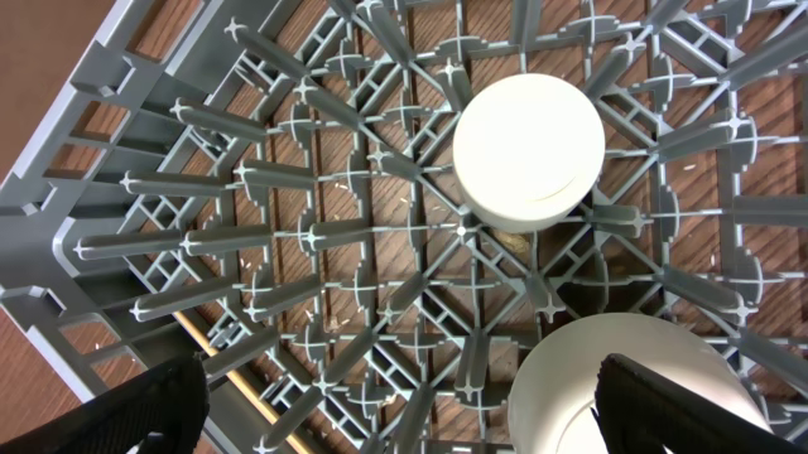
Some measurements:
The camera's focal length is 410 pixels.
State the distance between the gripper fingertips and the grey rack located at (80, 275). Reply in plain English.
Distance from the fingertips to the grey rack located at (80, 275): 30.4 cm.

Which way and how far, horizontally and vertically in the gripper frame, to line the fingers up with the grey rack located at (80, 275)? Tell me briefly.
Shift 23.2 cm left and 8.3 cm down.

